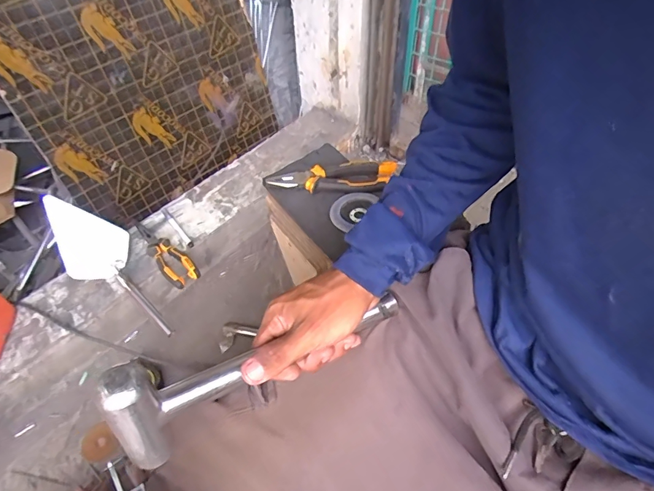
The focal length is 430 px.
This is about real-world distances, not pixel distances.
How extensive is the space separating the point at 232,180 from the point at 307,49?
0.385 metres

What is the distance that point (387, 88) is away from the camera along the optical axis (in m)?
1.054

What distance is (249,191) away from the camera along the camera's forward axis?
96.5 centimetres

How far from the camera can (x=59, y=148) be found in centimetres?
81.7

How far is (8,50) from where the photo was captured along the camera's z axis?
0.724 metres

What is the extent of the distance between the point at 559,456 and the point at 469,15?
33.1 cm

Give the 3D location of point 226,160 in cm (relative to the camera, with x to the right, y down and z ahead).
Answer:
(-26.4, -22.1, 111.4)

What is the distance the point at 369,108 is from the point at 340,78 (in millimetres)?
104

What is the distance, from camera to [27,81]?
0.760 meters

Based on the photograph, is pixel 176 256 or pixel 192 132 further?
pixel 192 132

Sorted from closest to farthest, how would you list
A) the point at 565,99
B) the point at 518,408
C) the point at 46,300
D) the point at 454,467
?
the point at 565,99
the point at 454,467
the point at 518,408
the point at 46,300

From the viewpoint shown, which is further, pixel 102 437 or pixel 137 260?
pixel 137 260

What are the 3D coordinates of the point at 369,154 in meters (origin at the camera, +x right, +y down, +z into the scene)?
(0.112, -0.238, 1.137)

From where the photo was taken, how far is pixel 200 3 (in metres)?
0.926

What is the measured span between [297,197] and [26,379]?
55.6 centimetres

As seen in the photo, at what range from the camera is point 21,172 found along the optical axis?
1.318 meters

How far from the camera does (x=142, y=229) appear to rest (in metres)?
0.875

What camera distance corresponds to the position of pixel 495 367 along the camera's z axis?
1.154ft

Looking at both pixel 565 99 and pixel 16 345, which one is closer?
pixel 565 99

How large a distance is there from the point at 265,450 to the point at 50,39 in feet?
2.614

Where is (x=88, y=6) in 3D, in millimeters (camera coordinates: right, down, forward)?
(-433, -433, 780)

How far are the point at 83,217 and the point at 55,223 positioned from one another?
0.046m

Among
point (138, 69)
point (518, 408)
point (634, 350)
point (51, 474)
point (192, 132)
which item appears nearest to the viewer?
point (634, 350)
